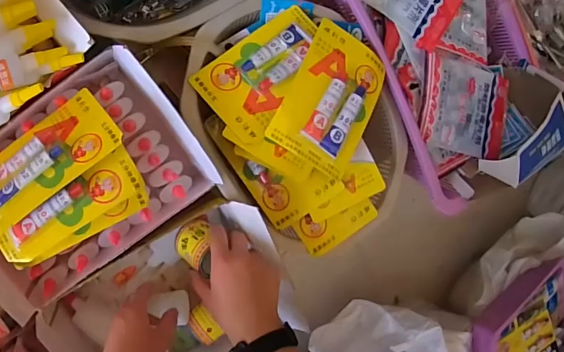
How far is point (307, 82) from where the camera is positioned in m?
0.468

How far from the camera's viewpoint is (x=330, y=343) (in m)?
1.069

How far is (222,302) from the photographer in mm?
424

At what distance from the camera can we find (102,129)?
1.287ft

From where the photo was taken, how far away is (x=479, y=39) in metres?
0.593

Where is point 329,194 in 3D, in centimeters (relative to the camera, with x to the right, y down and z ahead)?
(5.6, 2.0, 51.8)

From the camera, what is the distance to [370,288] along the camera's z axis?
1202 mm

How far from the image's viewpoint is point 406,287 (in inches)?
51.44

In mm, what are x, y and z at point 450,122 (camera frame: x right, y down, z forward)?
(242, -85, 592)

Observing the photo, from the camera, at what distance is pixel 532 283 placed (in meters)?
1.121

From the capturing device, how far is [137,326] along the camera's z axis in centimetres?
40.0
